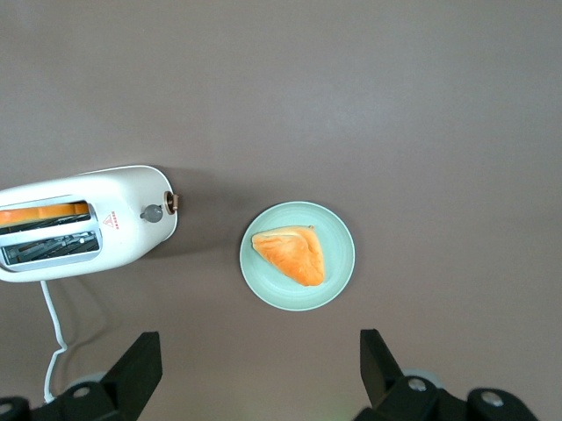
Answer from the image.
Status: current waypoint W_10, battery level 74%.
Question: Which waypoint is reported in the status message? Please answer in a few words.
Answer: Waypoint W_10.

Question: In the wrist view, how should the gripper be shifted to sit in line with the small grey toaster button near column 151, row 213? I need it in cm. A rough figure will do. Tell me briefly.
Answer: Adjust 17 cm left and 1 cm up.

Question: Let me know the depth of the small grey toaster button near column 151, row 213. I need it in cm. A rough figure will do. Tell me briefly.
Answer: Approximately 44 cm.

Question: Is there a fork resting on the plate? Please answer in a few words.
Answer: No, there is no fork.

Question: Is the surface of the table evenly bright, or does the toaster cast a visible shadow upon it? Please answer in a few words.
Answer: A soft shadow is visible.

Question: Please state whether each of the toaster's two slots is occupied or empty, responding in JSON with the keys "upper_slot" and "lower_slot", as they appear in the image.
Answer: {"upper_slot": "occupied", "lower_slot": "empty"}

